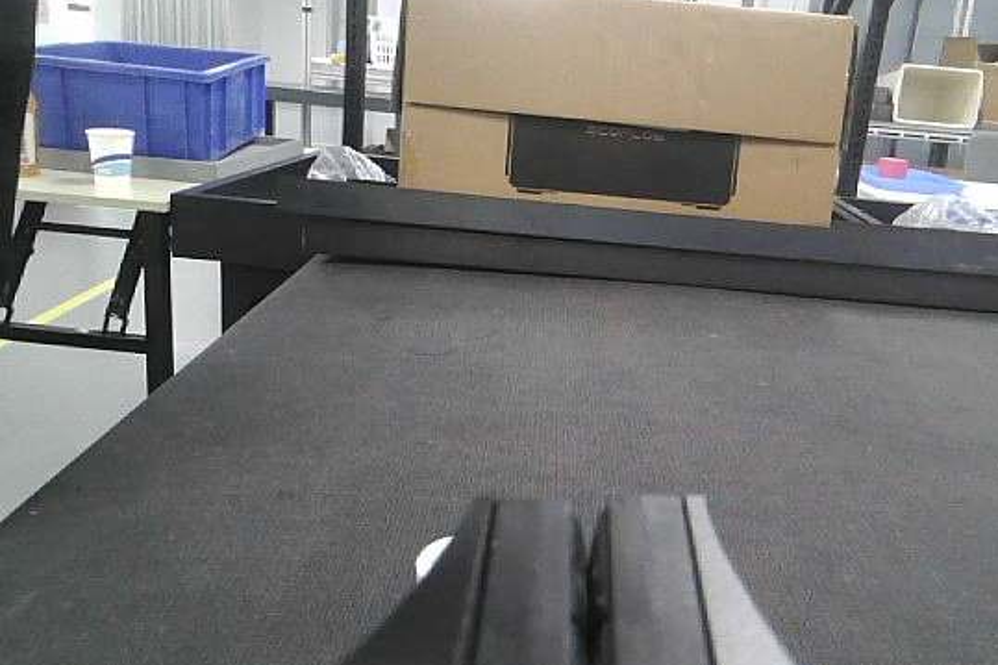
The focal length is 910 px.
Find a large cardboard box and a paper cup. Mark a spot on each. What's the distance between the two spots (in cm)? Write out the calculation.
Large cardboard box: pixel (621, 99), depth ≈ 93.3 cm
Paper cup: pixel (110, 152), depth ≈ 142.2 cm
Offset across the image ≈ 76.2 cm
Depth offset = 142.2 − 93.3 = 48.9 cm
Total distance = √(offset across the image² + depth offset²) = √(76.2² + 48.9²) = 90.5 cm
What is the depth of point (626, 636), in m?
0.09
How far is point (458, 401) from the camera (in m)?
0.62
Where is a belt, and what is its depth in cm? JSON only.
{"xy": [741, 414], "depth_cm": 63.8}
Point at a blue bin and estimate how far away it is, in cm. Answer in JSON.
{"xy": [150, 95], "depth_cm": 149.9}
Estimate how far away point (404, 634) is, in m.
0.08
